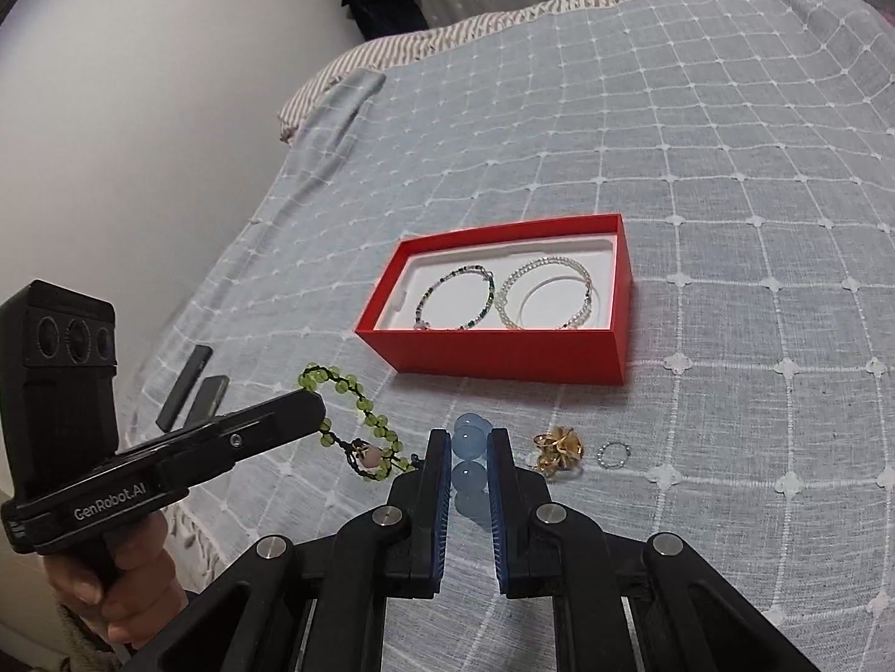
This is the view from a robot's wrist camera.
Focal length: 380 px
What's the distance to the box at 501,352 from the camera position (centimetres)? 22.4 centimetres
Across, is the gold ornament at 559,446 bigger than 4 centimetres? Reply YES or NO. NO
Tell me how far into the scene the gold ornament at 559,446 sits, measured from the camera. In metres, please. 0.202 metres
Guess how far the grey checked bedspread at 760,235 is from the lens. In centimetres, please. 22.4 centimetres
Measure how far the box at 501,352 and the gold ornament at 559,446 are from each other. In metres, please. 0.065 metres
